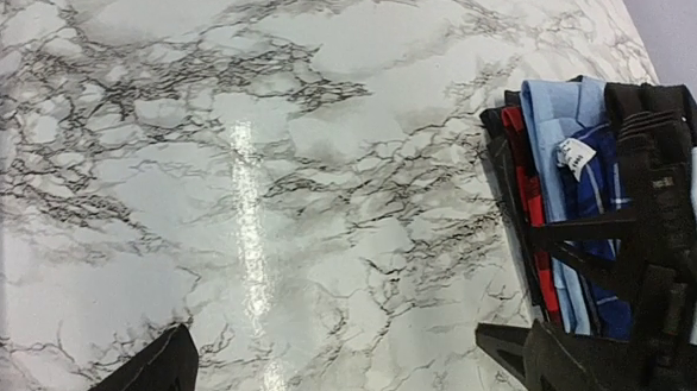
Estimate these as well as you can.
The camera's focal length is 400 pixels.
the blue plaid shirt at (591, 196) L/R of the fingertips = right
finger-to-light blue shirt at (557, 108) gap (cm) = 28.4
TCP to the blue plaid shirt at (591, 196) along tool axis (cm) = 15.6
the cloth at (528, 180) axial distance ahead of gripper (cm) = 20.9
the cloth at (528, 180) left/right of gripper = right
